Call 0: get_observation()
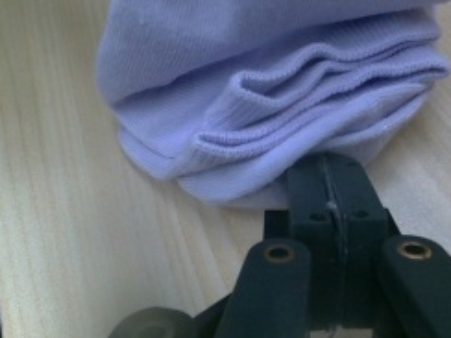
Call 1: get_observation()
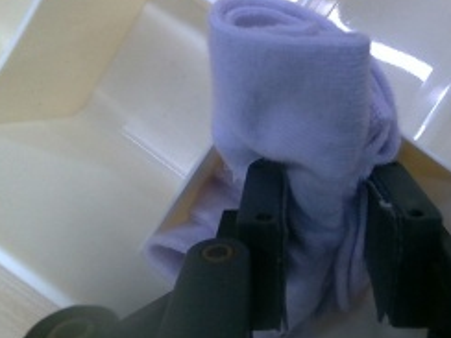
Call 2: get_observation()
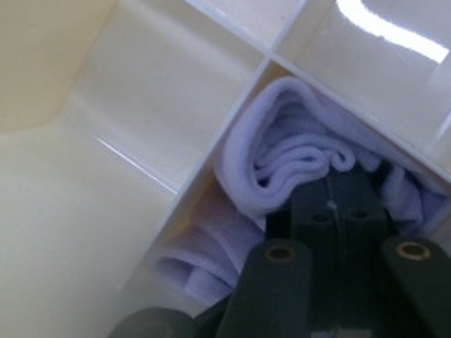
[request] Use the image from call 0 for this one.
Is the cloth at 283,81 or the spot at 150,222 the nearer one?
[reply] The cloth at 283,81, I think.
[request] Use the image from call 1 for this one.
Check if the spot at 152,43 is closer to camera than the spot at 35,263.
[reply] no
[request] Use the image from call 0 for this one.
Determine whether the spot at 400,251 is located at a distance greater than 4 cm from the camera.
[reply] yes
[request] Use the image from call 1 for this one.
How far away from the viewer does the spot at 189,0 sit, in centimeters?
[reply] The camera is 14.6 cm from the spot at 189,0.
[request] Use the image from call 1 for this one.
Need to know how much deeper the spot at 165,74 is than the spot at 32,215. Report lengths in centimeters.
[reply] Around 5.2 cm deeper.
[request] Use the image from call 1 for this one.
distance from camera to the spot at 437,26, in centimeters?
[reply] About 12.7 cm.
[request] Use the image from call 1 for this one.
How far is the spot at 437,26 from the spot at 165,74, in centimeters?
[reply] Estimated: 9.8 cm.
